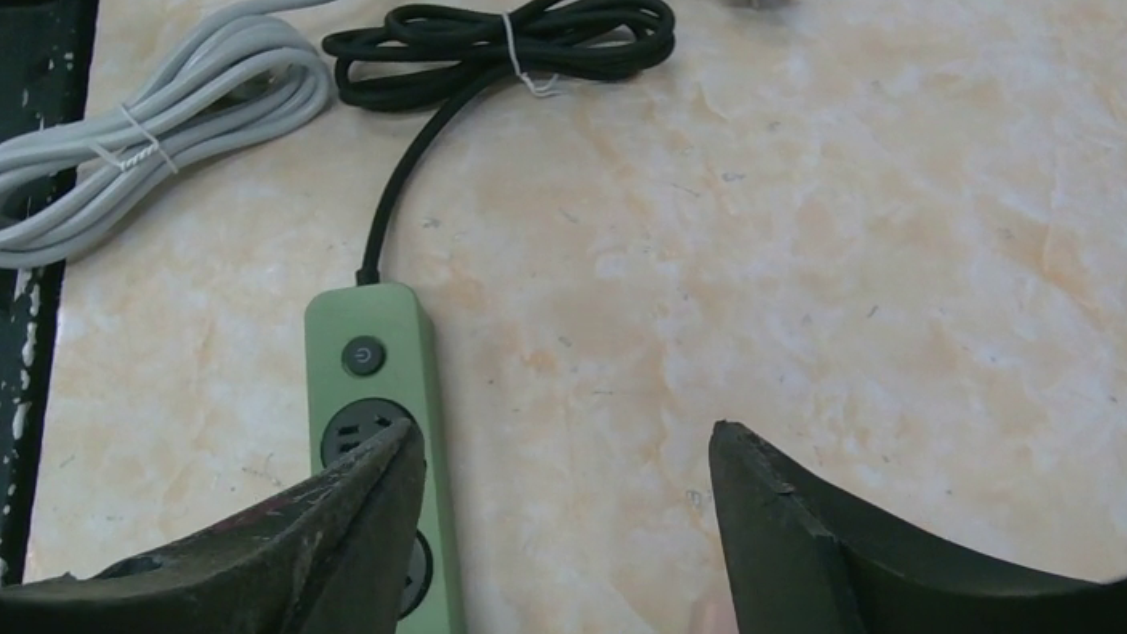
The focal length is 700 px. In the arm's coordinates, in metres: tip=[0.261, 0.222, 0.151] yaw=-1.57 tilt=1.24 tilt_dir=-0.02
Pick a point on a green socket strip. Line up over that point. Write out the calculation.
Green socket strip: at (371, 329)
Spot straight below the gripper: (556, 519)
Offset right in the picture ≈ -0.075 m
Offset up in the picture ≈ 0.068 m
Picture right, in the arm's axes = (cos(yaw), sin(yaw)) = (cos(-1.57), sin(-1.57)) = (0.001, -1.000)
Picture up, in the arm's axes = (-sin(yaw), cos(yaw)) = (1.000, 0.001)
Move = offset right · picture right + offset up · picture up = -0.075 · (0.001, -1.000) + 0.068 · (1.000, 0.001) = (0.068, 0.075) m
Goal = tip + move = (0.261, 0.222) + (0.068, 0.075) = (0.329, 0.297) m
Distance to move = √(0.068² + 0.075²) = 0.101 m
Already lined up (within 0.02 m)? 0.101 ≥ 0.02, so no
